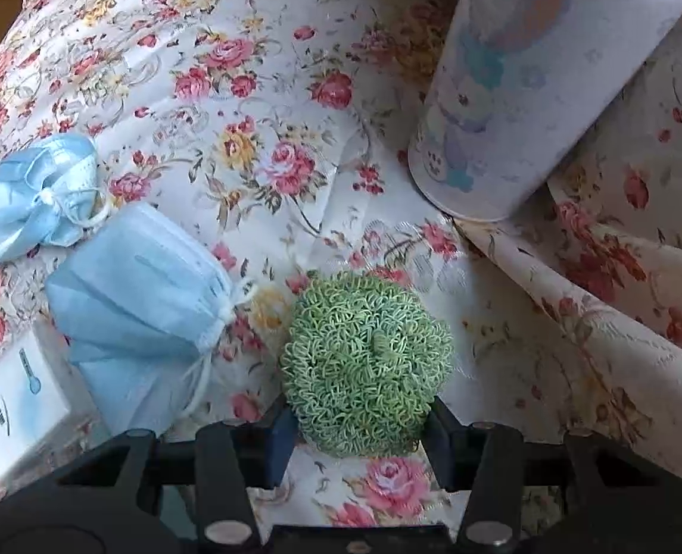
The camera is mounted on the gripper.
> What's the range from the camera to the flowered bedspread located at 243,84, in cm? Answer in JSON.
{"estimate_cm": 23.7}
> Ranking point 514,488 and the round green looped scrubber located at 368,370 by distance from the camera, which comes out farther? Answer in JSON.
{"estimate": "round green looped scrubber located at 368,370"}
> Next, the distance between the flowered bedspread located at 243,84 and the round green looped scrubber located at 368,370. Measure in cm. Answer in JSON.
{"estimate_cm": 19.2}
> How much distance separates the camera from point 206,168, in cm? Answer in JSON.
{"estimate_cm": 22.1}
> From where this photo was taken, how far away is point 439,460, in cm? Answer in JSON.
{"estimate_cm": 10.2}
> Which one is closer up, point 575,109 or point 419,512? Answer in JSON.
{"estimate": "point 575,109"}
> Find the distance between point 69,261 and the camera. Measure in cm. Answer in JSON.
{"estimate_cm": 16.3}
